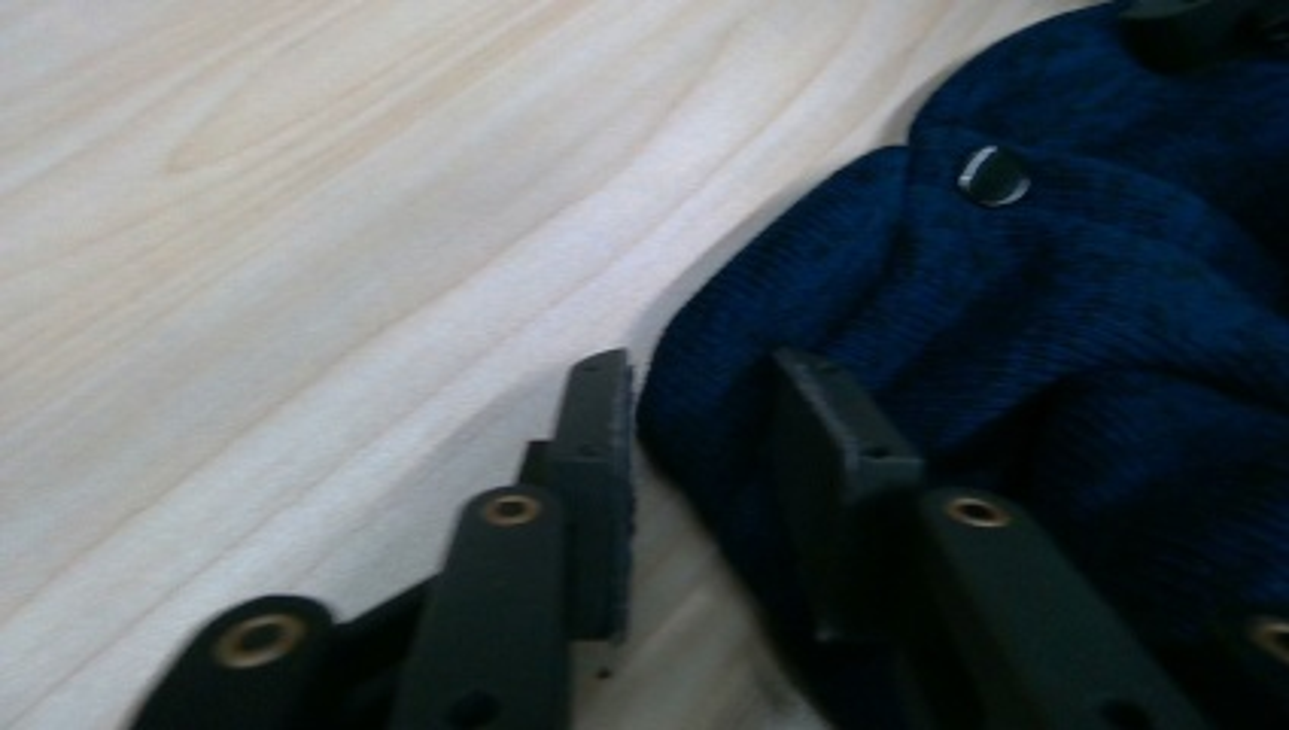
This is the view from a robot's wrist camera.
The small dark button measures 11mm across.
